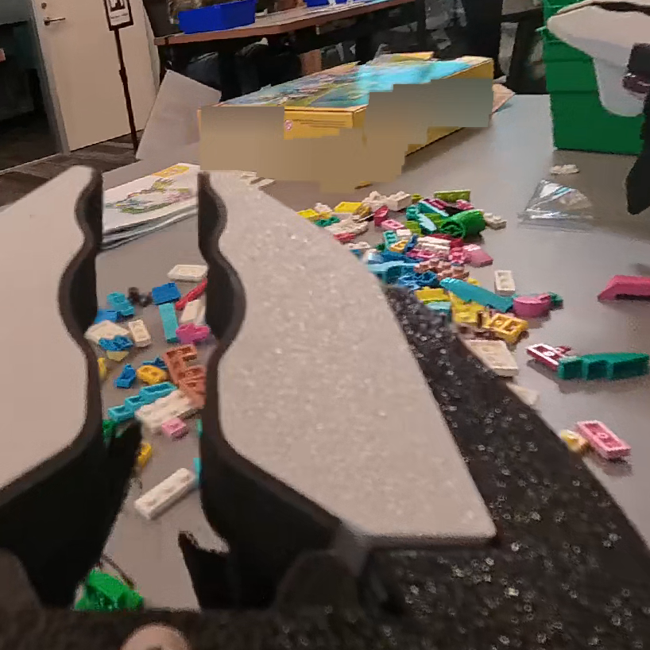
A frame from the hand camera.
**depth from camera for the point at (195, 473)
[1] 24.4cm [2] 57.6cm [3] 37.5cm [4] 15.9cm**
1

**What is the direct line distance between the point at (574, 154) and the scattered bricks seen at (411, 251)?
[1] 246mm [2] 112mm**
1

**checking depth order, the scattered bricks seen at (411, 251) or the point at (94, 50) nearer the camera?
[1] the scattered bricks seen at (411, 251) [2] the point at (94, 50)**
1

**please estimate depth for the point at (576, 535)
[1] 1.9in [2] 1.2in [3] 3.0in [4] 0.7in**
3

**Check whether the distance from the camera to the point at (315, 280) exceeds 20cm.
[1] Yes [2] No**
2

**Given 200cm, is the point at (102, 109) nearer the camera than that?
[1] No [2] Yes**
1

